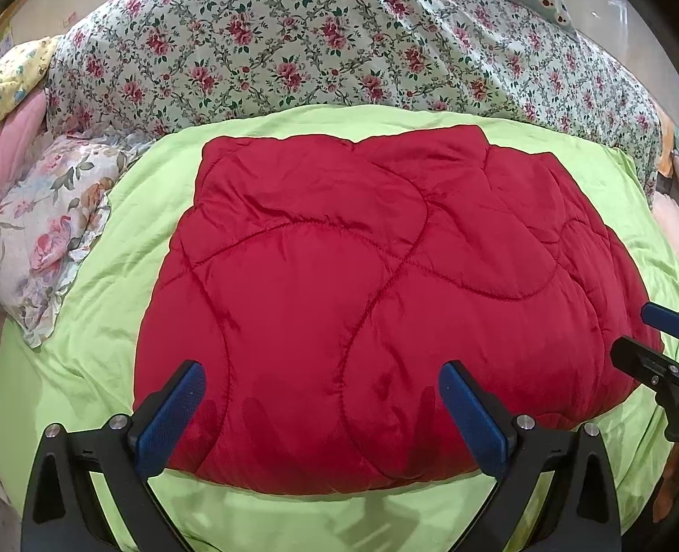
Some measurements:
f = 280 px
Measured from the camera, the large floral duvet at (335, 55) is 13.8 inches away.
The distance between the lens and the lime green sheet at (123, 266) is 11.0 inches.
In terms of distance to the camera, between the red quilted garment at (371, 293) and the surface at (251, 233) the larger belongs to the surface at (251, 233).
